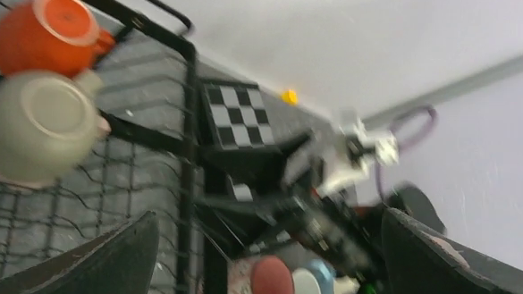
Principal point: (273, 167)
With x right, y down, z forward as the camera axes, give the position of the pink mug relative to the gripper's fingertips in cm.
(-1.5, 13.3, 36.0)
